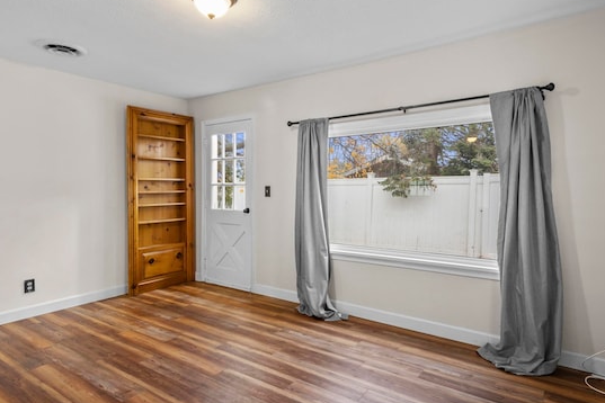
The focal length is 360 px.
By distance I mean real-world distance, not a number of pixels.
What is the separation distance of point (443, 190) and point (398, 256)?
2.39ft

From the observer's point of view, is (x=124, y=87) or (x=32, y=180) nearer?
(x=32, y=180)

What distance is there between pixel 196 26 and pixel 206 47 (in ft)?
1.42

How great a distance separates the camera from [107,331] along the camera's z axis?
3338mm

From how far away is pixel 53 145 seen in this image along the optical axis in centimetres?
387

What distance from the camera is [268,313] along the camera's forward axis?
3.76 metres

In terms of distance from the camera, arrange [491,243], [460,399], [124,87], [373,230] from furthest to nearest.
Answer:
1. [124,87]
2. [373,230]
3. [491,243]
4. [460,399]

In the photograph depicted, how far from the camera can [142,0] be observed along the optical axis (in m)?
2.38

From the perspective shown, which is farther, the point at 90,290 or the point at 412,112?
the point at 90,290

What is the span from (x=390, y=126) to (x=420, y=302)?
5.31 feet

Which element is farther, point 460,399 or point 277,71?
point 277,71

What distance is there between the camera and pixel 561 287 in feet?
8.08

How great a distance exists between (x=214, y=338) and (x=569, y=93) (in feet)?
10.9

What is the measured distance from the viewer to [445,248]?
3199mm

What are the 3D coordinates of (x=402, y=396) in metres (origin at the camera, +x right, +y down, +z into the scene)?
(0.62, 1.20, 2.27)

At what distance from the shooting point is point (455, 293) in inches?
119

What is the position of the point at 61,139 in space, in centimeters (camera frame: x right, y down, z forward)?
(-255, -67, 392)

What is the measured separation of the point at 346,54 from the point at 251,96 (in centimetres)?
153

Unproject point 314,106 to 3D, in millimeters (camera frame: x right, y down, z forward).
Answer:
(136, -1019, 3841)

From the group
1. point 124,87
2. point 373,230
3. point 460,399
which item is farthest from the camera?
point 124,87

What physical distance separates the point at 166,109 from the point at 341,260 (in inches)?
122

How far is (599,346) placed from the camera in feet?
8.05

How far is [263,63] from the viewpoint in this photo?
357 centimetres
